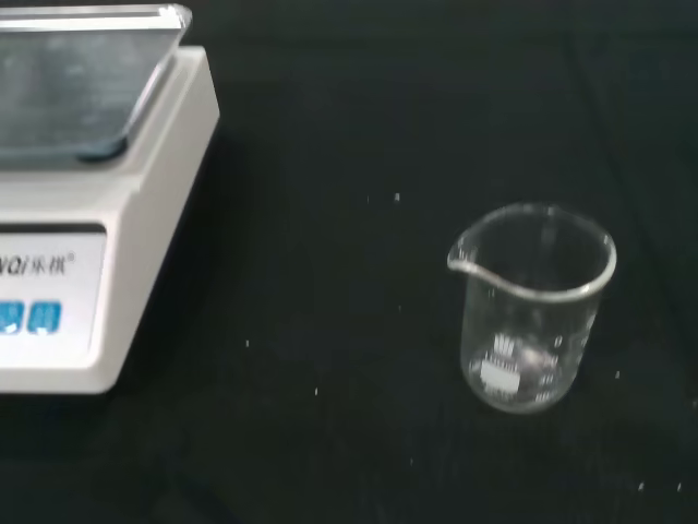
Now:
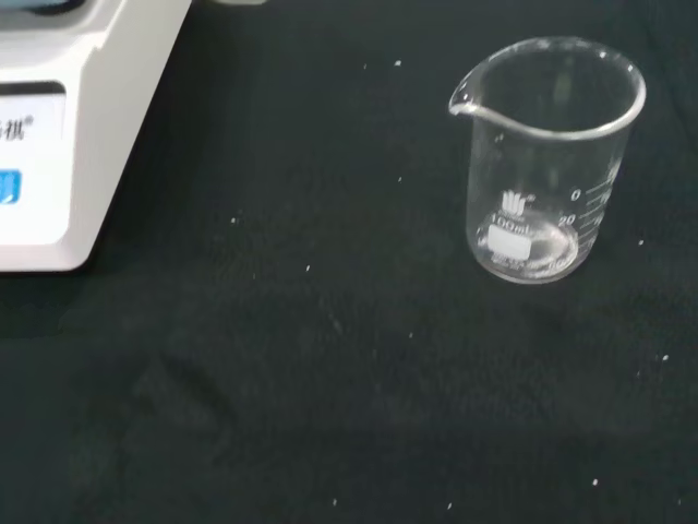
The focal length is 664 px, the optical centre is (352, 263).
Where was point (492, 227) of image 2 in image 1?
[485, 363]
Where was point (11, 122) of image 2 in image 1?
[54, 259]
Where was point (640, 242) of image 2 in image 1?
[616, 376]
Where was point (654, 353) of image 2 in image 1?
[632, 482]
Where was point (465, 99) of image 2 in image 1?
[461, 257]
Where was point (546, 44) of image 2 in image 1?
[531, 209]
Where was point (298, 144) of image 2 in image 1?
[307, 272]
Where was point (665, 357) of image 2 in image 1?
[641, 485]
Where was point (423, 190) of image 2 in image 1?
[421, 319]
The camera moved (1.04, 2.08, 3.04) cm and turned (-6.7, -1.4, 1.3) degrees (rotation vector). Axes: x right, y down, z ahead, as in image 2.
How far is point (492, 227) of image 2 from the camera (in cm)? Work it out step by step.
Same point in image 1: (485, 363)
Lens distortion: small
Corrected for the turn = (485, 363) rotated by (6.7, 1.4, -1.3) degrees = (502, 282)
Shift in y = 282 - 227 = 55 px
Pixels from centre = 282 - 263 = 19 px
Depth = (focal length * move down - pixels from centre * move ahead) / shift = (664 * 2.08 - 19 * 3.04) / 55 = (1381.12 - 57.76) / 55 = 1323.36 / 55 = 24.1 cm
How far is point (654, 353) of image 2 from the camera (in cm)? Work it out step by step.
Same point in image 1: (632, 482)
Lens distortion: small
Corrected for the turn = (632, 482) rotated by (6.7, 1.4, -1.3) degrees = (646, 394)
Shift in y = 394 - 353 = 41 px
Pixels from centre = 394 - 263 = 131 px
Depth = (focal length * move down - pixels from centre * move ahead) / shift = (664 * 2.08 - 131 * 3.04) / 41 = (1381.12 - 398.24) / 41 = 982.88 / 41 = 24.0 cm
